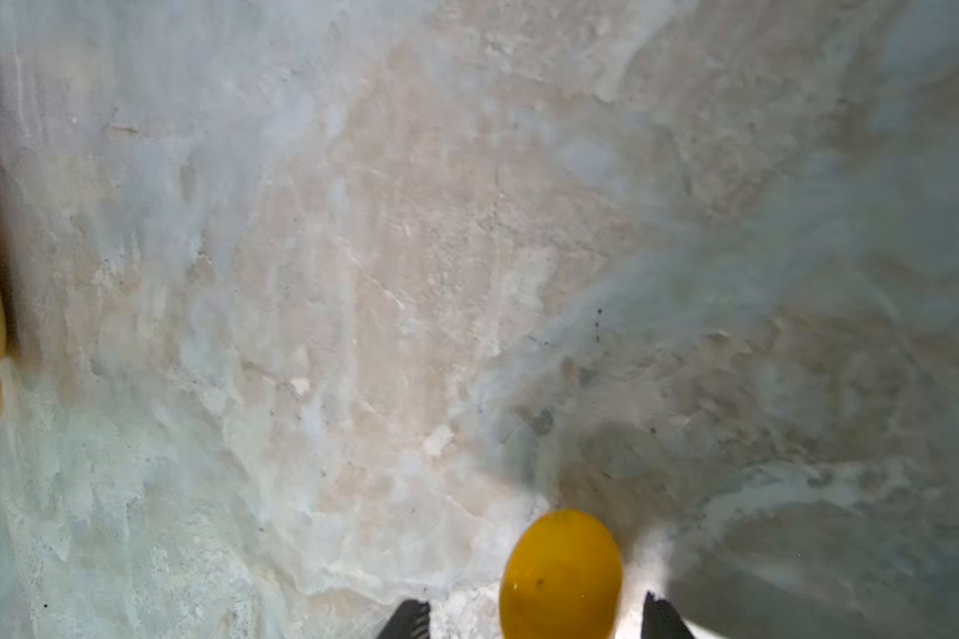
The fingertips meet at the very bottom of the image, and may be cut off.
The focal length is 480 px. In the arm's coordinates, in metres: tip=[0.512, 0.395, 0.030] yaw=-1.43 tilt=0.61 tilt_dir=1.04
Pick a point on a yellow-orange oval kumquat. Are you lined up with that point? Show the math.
Yellow-orange oval kumquat: pixel (560, 611)
Where the gripper would land, going straight down: (525, 628)
Gap right in the picture ≈ 0.008 m
Gap up in the picture ≈ 0.005 m
Picture right, in the arm's axes = (cos(yaw), sin(yaw)) = (cos(-1.43), sin(-1.43)) = (0.140, -0.990)
Picture up, in the arm's axes = (-sin(yaw), cos(yaw)) = (0.990, 0.140)
Move = gap right × picture right + gap up × picture up = 0.008 × (0.140, -0.990) + 0.005 × (0.990, 0.140) = (0.006, -0.007) m
Goal = tip + move = (0.512, 0.395) + (0.006, -0.007) = (0.518, 0.388) m
Length of the move = √(0.006² + (-0.007)²) = 0.009 m
Lined up (within 0.02 m)? 0.009 < 0.02, so yes
